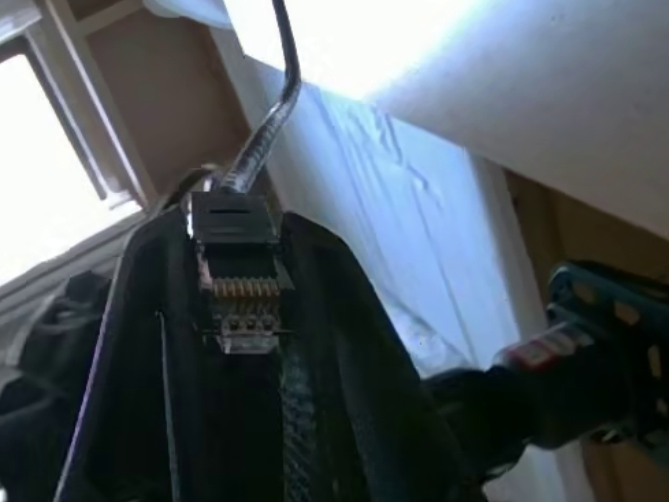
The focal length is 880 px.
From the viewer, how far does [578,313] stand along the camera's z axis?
750 millimetres

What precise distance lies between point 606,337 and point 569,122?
0.19 meters

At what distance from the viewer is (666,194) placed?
580mm

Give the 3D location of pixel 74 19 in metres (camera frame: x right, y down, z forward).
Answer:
(-0.706, -0.633, 2.333)

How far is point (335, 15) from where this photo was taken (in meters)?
0.91

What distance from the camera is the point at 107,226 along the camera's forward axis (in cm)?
268.5

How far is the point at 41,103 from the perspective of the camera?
8.627ft

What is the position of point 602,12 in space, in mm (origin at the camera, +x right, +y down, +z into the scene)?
(148, -135, 541)

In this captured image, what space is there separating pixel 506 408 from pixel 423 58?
0.977 feet

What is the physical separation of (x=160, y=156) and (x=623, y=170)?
215.4 centimetres

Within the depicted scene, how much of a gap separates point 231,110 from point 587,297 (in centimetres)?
202.6

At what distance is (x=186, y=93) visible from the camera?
2.59 meters

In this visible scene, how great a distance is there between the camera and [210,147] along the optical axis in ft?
8.80

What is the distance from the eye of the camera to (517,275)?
1539 millimetres

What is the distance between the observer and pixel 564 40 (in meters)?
0.59

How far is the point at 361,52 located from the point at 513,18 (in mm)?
282

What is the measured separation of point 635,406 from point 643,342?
2.12 inches

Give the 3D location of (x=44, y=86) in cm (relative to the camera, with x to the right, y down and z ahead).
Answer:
(-88.0, -50.3, 259.0)
